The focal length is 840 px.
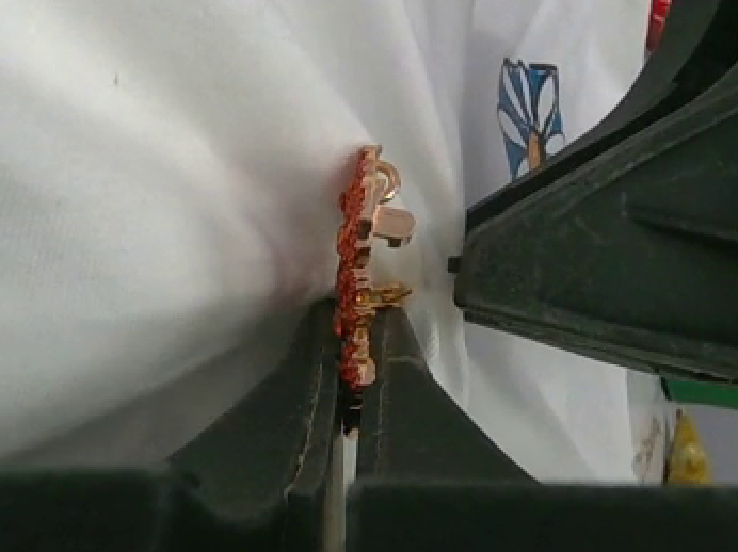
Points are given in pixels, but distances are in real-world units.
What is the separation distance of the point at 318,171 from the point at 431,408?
0.06 meters

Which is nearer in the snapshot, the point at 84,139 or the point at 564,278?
the point at 84,139

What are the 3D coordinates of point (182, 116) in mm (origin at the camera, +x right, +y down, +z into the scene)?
(-28, -24, 127)

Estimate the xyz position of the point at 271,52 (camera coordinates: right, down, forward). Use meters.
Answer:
(-0.016, -0.036, 0.133)

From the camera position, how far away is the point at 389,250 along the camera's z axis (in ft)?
0.47

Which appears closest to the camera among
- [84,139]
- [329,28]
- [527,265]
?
[84,139]

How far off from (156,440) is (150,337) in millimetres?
17

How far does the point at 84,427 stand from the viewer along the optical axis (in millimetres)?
119

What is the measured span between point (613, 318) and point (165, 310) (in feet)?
0.24

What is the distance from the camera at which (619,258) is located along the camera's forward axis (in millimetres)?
139

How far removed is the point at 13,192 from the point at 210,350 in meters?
0.04

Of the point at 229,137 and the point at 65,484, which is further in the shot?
the point at 229,137

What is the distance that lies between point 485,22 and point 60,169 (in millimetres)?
191

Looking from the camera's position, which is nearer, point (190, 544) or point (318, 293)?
point (190, 544)

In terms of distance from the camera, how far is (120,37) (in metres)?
0.12

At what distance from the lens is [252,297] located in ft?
0.45

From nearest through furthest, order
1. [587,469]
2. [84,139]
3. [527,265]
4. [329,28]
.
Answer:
[84,139], [527,265], [329,28], [587,469]

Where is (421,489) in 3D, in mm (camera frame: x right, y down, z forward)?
(2, 9, 35)

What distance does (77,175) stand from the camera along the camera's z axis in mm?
110

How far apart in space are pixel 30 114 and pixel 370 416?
57 mm

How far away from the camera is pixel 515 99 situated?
28.1 centimetres

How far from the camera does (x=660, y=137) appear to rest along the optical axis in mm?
143

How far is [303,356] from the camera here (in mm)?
118
